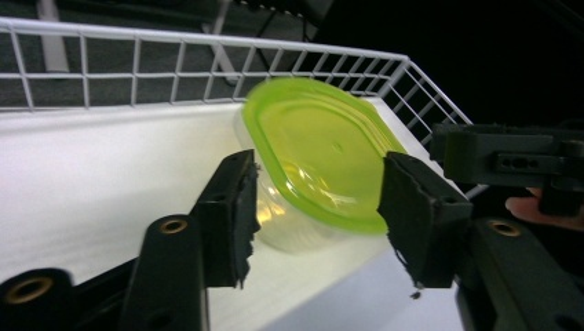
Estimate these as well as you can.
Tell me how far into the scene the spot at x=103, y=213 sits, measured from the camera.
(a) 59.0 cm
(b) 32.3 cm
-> b
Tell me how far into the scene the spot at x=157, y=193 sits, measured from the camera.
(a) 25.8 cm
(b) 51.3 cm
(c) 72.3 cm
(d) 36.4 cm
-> d
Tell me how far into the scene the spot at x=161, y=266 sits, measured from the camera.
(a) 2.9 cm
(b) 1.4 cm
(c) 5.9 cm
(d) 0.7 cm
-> c
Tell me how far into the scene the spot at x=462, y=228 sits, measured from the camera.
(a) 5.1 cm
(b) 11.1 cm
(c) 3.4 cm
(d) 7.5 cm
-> d
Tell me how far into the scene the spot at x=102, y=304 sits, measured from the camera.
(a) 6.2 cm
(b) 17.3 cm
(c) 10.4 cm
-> a
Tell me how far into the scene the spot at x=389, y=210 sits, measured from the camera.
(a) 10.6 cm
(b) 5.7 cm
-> a
